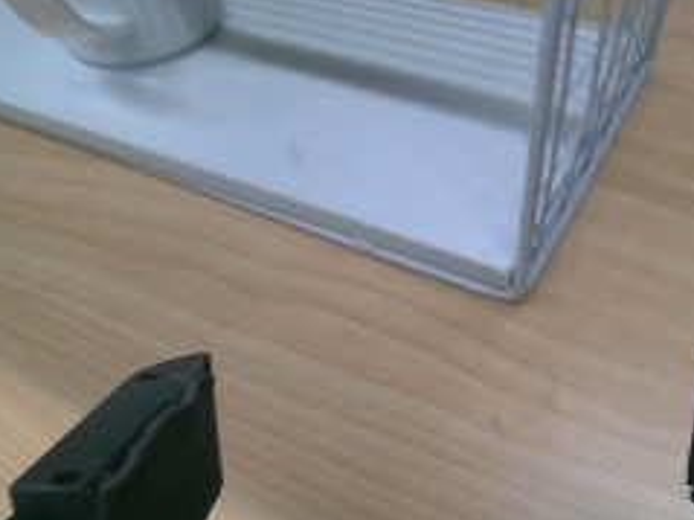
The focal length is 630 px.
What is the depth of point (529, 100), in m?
0.250
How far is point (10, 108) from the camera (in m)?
0.278
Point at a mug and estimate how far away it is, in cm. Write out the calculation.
Pixel: (111, 24)
Edge pixels: (39, 30), (216, 30)
Apparent size = 216 - 39 = 177 px
Actual size ≈ 7.3 cm
Distance = focal length × actual size / apparent size = 630 × 7.3 / 177 = 26.0 cm
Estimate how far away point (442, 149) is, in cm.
23.6
